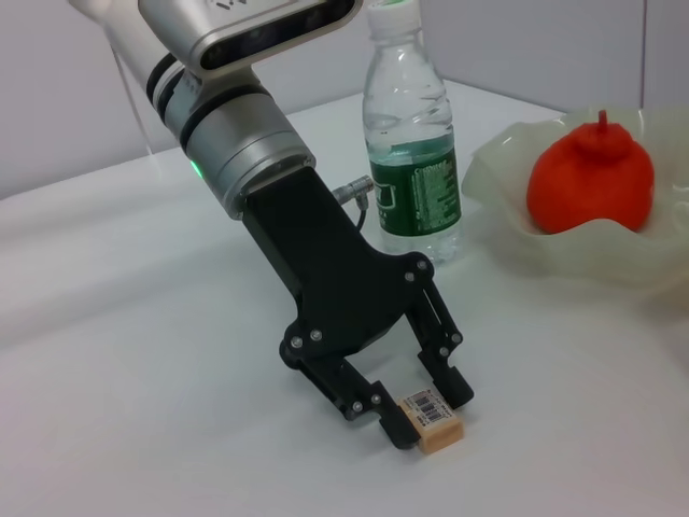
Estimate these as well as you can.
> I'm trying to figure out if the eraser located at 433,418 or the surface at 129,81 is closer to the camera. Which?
eraser located at 433,418
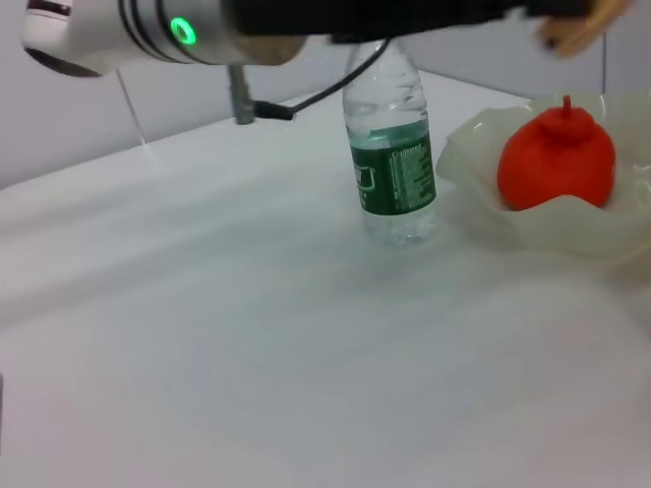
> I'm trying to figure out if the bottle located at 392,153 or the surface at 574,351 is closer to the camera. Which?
surface at 574,351
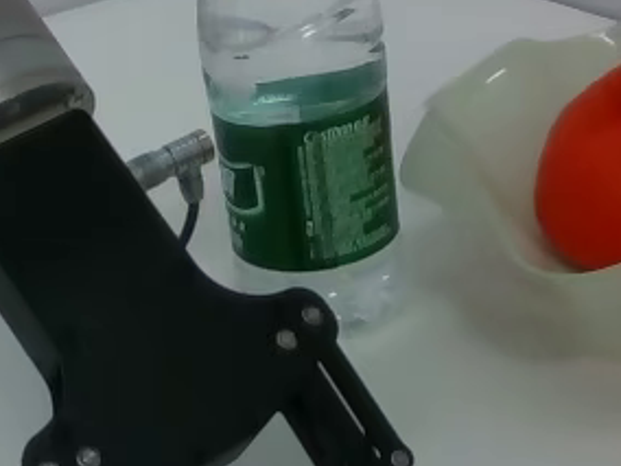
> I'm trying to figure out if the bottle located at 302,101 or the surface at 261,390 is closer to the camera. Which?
surface at 261,390
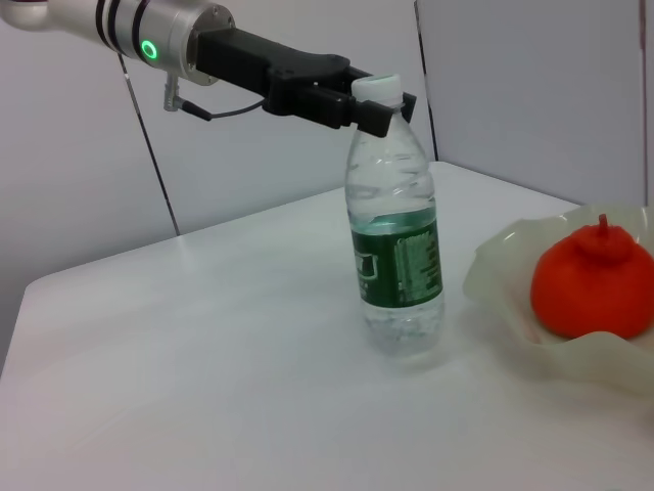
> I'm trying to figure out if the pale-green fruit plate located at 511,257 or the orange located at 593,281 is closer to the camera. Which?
orange
